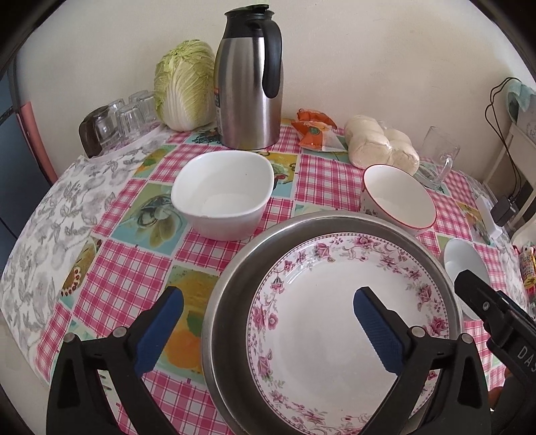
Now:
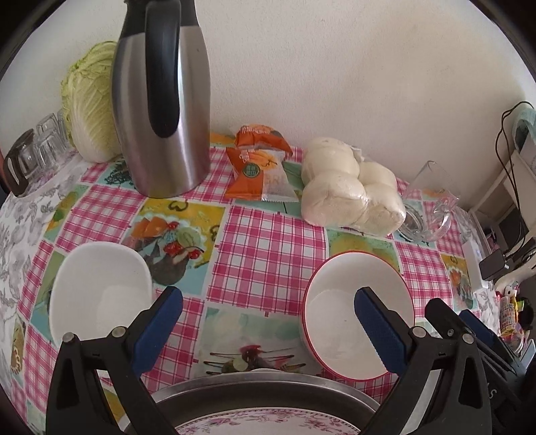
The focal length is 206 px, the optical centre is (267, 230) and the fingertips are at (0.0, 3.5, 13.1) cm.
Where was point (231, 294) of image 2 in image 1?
[311, 197]
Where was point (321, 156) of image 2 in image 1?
[357, 123]
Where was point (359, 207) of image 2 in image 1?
[386, 152]
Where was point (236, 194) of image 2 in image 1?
[304, 145]
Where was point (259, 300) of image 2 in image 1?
[330, 202]
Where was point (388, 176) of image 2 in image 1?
[404, 136]
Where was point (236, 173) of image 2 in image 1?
[302, 135]
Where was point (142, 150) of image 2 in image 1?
[239, 113]
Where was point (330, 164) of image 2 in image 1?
[364, 126]
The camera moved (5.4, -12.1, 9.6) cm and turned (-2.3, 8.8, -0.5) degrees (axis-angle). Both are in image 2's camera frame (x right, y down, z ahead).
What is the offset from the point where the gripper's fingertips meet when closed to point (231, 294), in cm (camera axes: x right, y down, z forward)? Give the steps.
Same point in image 1: (311, 197)
Lens distortion: small
Corrected for the turn = (311, 197) rotated by (2.3, -8.8, 0.5) degrees = (279, 189)
Disparity in y = 189 - 294 = -105 px
Pixels from centre = 189 - 230 = -41 px
Depth = (focal length · move down - pixels from centre · move ahead) / disparity = (206 · (-12.1) - (-41) · 9.6) / (-105) = (-2492.6 - (-393.6)) / (-105) = -2099 / (-105) = 20.0 cm
Right of the camera ≈ -3.6 cm
Down from the camera ≈ 6.5 cm
From the fingertips = (right, down, depth) - fingertips = (-3.6, 6.5, 20.0) - (0.0, 3.5, 13.1) = (-3.6, 3.0, 6.9) cm
Is that point where the fingertips would close? no
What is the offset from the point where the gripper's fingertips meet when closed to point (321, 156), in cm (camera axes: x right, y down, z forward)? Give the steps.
Same point in image 1: (357, 123)
Lens distortion: too large to triangulate
Estimated depth ≈ 24.2 cm
Right of the camera ≈ 6.9 cm
Down from the camera ≈ -9.3 cm
From the fingertips = (right, down, depth) - fingertips = (6.9, -9.3, 24.2) - (0.0, 3.5, 13.1) = (6.9, -12.8, 11.1) cm
Is that point where the fingertips would close? no
